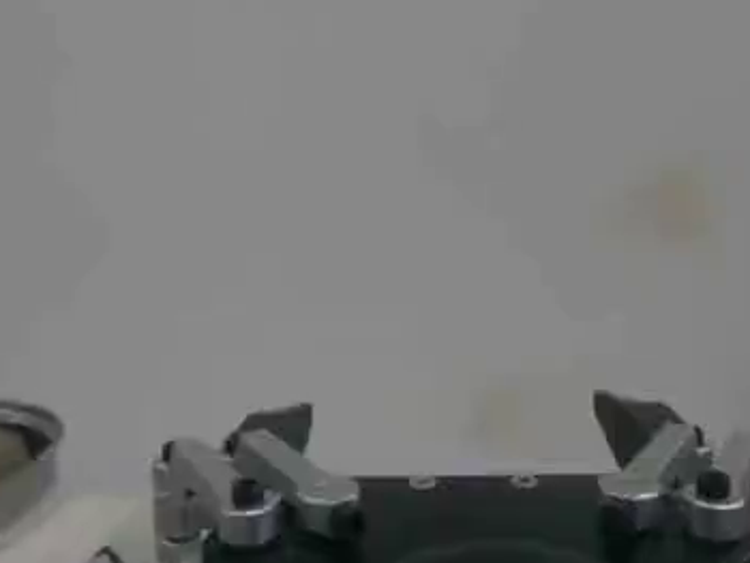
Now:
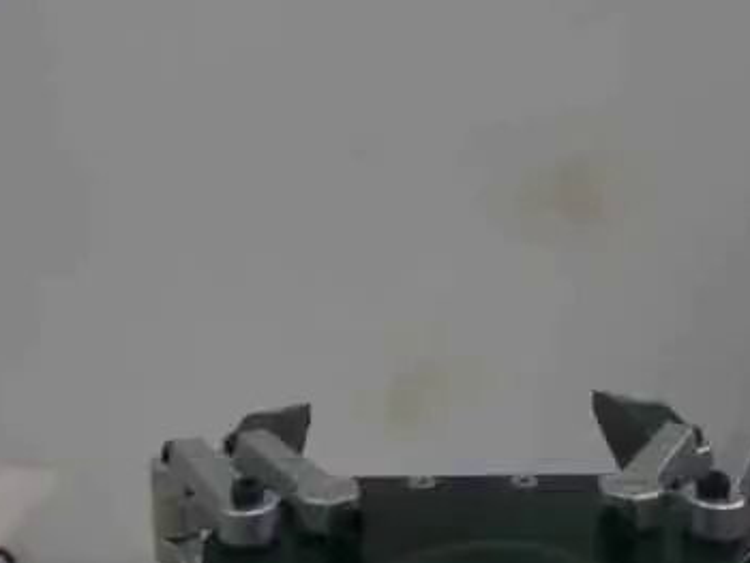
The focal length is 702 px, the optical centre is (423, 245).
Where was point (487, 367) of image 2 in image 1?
[573, 384]
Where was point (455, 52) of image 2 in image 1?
[538, 58]
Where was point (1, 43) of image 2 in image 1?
[97, 67]
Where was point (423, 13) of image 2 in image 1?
[504, 19]
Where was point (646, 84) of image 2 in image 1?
[747, 84]
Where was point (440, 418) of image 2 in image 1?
[524, 436]
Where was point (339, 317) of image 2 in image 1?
[420, 332]
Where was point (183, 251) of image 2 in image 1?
[267, 265]
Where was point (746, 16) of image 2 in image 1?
out of view
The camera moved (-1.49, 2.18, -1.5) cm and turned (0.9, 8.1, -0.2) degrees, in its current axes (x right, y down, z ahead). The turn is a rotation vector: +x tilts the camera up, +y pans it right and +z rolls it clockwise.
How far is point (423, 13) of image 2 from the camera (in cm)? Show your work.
Match in image 1: (504, 19)
Lens distortion: small
Corrected for the turn = (504, 19) rotated by (-0.9, -8.1, 0.2) degrees = (405, 33)
Parallax in y = 33 - 13 = 20 px
Pixels from centre = 33 - 245 = -212 px
Depth = (focal length · move down - pixels from centre · move ahead) / parallax = (702 · 2.18 - (-212) · (-1.5)) / 20 = (1530.36 - 318) / 20 = 1212.36 / 20 = 60.6 cm
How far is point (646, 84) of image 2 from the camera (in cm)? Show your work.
Match in image 1: (747, 84)
Lens distortion: small
Corrected for the turn = (747, 84) rotated by (-0.9, -8.1, 0.2) degrees = (633, 105)
Parallax in y = 105 - 84 = 21 px
Pixels from centre = 105 - 245 = -140 px
Depth = (focal length · move down - pixels from centre · move ahead) / parallax = (702 · 2.18 - (-140) · (-1.5)) / 21 = (1530.36 - 210) / 21 = 1320.36 / 21 = 62.9 cm
